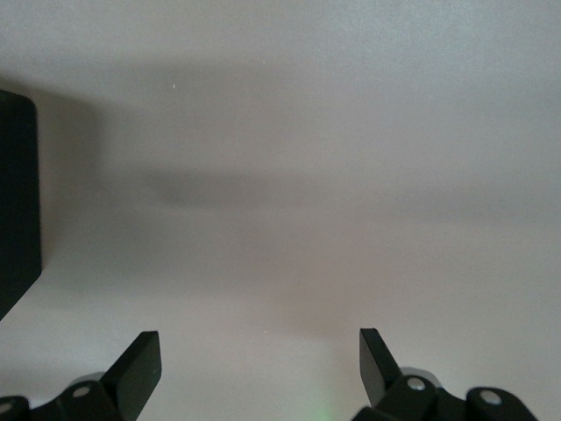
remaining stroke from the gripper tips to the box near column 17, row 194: 17.2 centimetres
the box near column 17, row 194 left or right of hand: left
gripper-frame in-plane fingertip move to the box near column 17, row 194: left: 24.4 centimetres, up: 5.8 centimetres
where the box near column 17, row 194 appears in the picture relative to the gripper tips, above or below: above
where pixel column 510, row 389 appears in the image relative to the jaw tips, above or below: below
